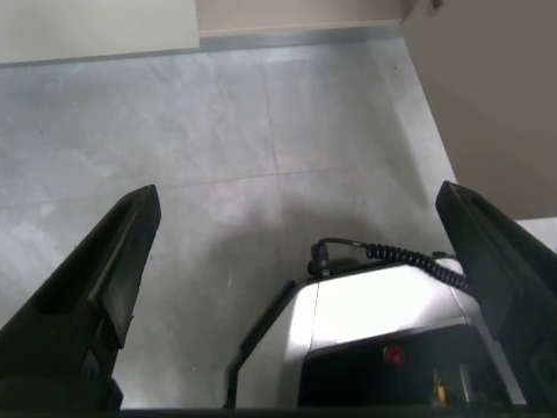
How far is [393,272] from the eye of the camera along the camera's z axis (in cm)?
51.6

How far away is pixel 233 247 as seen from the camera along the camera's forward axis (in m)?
0.737

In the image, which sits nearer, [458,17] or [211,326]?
[458,17]

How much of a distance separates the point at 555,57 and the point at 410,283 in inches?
12.14

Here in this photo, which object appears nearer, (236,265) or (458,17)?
(458,17)

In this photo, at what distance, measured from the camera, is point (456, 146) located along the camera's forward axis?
0.592 m

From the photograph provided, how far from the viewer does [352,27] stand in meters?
0.651

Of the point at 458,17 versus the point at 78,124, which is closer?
the point at 458,17

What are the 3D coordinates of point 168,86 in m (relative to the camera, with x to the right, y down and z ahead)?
(-0.213, -0.237, 0.735)

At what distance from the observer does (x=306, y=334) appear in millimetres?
514

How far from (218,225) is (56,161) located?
1.058 feet

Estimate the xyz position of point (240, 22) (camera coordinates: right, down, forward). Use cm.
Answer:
(-6.0, -29.7, 60.7)

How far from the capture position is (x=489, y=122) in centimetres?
51.6

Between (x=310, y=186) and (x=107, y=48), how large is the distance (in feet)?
1.400

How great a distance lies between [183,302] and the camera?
72.0 cm

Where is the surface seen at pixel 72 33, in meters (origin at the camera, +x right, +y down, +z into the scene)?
(-0.271, -0.231, 0.494)

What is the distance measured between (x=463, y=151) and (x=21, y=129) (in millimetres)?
764

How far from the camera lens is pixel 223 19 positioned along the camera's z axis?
602mm

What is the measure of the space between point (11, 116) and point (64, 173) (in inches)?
5.47

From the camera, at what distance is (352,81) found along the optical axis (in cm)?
79.2

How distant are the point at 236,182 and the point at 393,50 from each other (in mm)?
437
